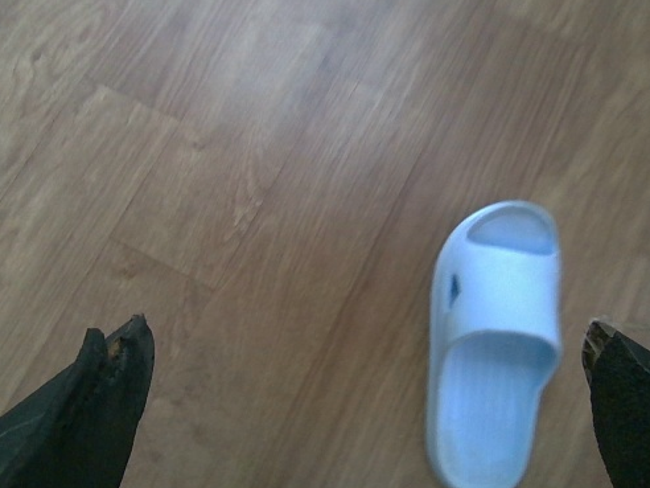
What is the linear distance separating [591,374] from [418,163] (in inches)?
15.24

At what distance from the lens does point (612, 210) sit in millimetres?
462

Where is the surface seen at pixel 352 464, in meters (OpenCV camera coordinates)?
(0.022, 0.177, 0.430)

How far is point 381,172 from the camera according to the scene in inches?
18.45

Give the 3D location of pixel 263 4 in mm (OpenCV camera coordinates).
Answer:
(-59, -229, 493)

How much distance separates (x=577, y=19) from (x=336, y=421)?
0.430 meters

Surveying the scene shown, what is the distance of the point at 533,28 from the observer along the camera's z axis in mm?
492

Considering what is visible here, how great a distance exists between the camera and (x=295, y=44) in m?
0.487

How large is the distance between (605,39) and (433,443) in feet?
1.309

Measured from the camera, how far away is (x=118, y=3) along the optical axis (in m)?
0.493

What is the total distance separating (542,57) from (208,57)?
31.2cm

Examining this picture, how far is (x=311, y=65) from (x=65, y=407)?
1.484 ft

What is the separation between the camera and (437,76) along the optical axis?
1.587ft

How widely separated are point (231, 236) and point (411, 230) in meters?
0.156

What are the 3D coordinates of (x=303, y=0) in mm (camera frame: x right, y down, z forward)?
(-21, -232, 494)

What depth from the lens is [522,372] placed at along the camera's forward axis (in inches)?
16.51

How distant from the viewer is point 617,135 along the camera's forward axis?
1.557 ft

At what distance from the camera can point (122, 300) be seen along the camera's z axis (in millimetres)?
449
